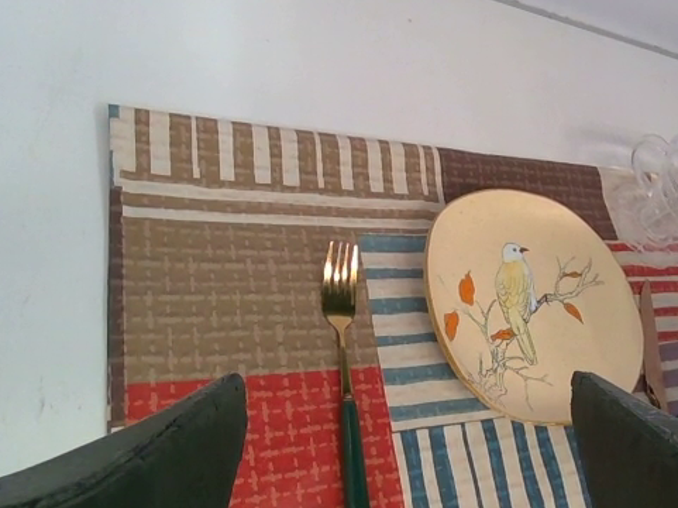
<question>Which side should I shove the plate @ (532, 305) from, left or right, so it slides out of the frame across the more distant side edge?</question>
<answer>right</answer>
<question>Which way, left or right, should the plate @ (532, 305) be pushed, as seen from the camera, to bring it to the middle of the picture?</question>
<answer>left</answer>
